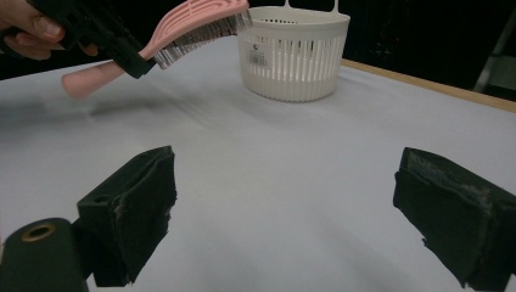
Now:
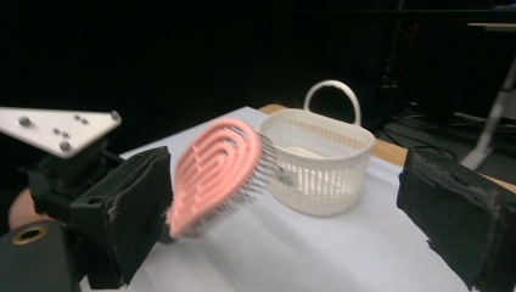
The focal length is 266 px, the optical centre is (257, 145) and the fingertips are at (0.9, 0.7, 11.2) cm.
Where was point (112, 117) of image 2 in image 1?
out of view
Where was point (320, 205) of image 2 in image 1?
[293, 88]
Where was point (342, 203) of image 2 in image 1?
[315, 89]
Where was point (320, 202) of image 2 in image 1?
[293, 85]
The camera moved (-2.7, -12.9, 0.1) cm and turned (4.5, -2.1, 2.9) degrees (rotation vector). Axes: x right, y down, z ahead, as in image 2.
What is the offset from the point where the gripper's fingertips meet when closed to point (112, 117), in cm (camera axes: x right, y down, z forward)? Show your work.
In image 1: out of view, so can't triangulate
Depth by eye ≈ 23.4 cm
Right of the camera = (x - centre x) · depth / focal length = (112 - 257) · 23.4 / 266 = -12.8 cm
Down from the camera = (y - centre y) · depth / focal length = (117 - 145) · 23.4 / 266 = -2.5 cm
From the fingertips = (right, down, depth) - fingertips = (-12.8, -2.5, 23.4) - (0.9, 0.7, 11.2) = (-13.7, -3.2, 12.2) cm
Between the fingers? no
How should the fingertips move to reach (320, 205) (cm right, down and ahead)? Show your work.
In image 1: (293, 88)
Lens distortion: small
With the camera's turn undone = (293, 88) rotated by (-4.5, 2.1, -2.9) degrees = (300, 107)
Parallax in y = 107 - 205 = -98 px
Pixels from centre = 107 - 145 = -38 px
Depth = (focal length · move down - pixels from centre · move ahead) / parallax = (266 · (-12.9) - (-38) · 0.1) / (-98) = (-3431.4 - (-3.8)) / (-98) = -3427.6 / (-98) = 35.0 cm
Right of the camera = (x - centre x) · depth / focal length = (320 - 257) · 35.0 / 266 = 8.3 cm
Down from the camera = (y - centre y) · depth / focal length = (205 - 145) · 35.0 / 266 = 7.9 cm
From the fingertips = (right, down, depth) - fingertips = (8.3, 7.9, 35.0) - (0.9, 0.7, 11.2) = (7.4, 7.2, 23.8) cm
Between the fingers? no
